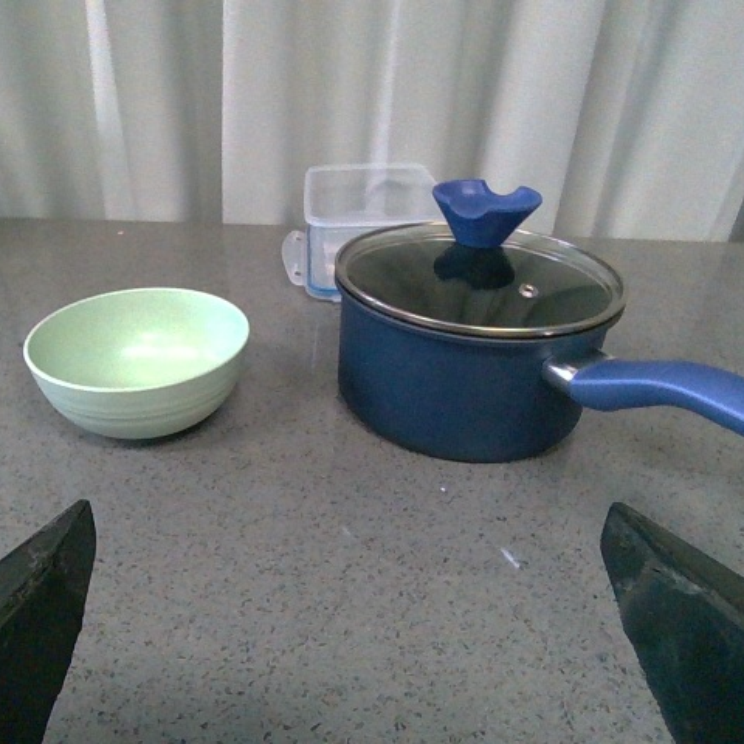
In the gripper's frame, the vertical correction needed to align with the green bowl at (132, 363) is 5.2 inches down.
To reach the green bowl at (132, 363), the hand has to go left.
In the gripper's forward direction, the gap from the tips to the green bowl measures 11.7 inches.
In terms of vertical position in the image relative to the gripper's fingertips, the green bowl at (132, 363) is further up.
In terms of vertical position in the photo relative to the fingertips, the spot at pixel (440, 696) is further down.
